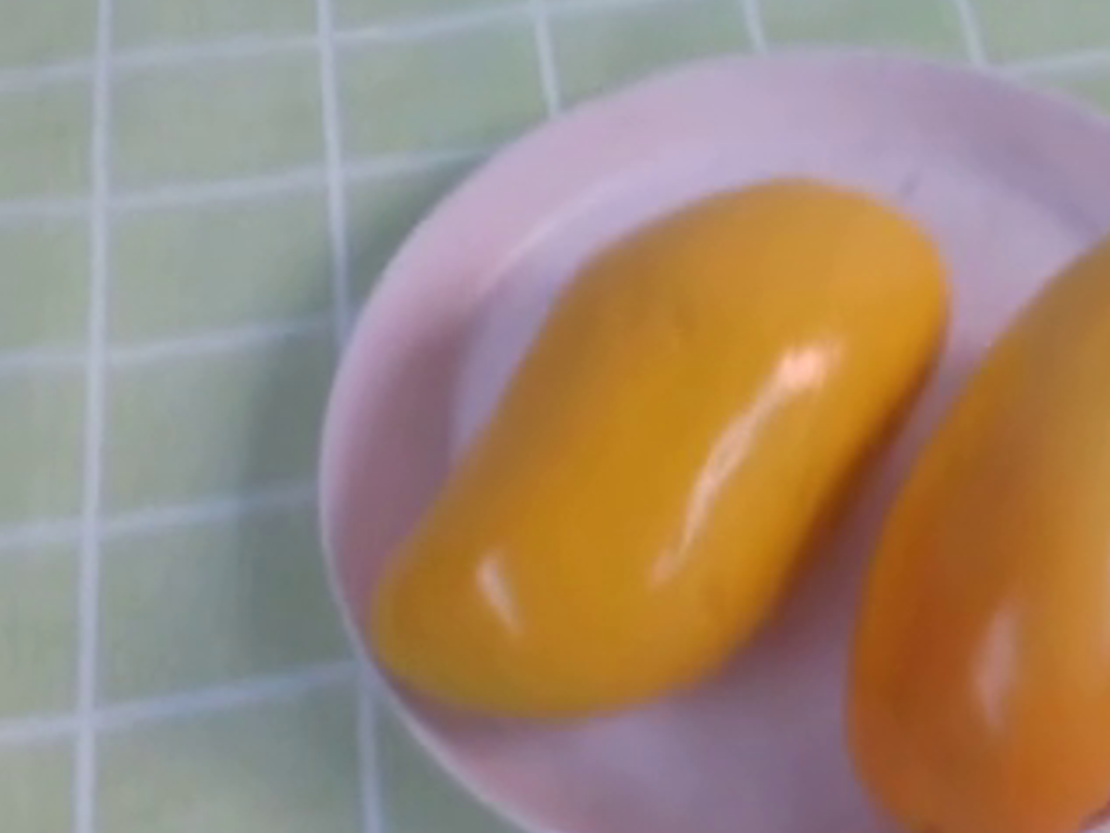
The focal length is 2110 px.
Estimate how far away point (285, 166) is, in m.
0.442
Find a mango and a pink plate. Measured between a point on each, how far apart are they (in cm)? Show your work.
Mango: pixel (716, 372), depth ≈ 34.4 cm
Pink plate: pixel (716, 792), depth ≈ 35.4 cm
Gap across the image ≈ 7.1 cm
Depth gap = 35.4 - 34.4 = 1.0 cm
Distance = sqrt(gap across the image^2 + depth gap^2) = sqrt(7.1^2 + 1.0^2) = 7.2 cm
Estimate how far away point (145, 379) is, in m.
0.409
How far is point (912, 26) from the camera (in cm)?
46.5
